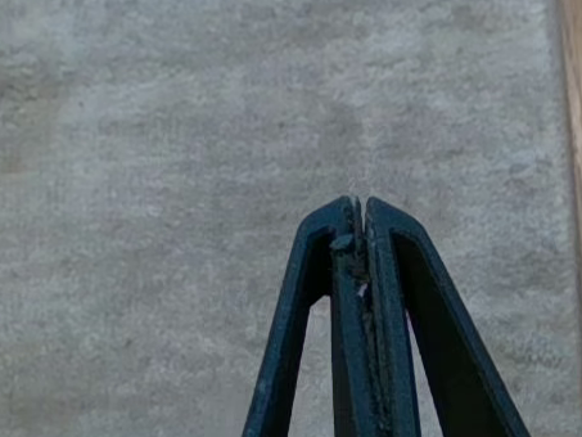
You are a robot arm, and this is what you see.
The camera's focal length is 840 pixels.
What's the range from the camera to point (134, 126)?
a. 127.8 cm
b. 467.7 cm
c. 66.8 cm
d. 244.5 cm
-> c
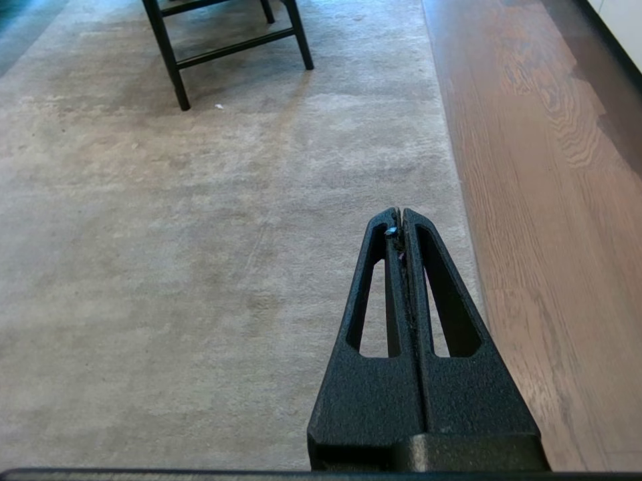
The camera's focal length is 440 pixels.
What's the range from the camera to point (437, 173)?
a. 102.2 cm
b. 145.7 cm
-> a
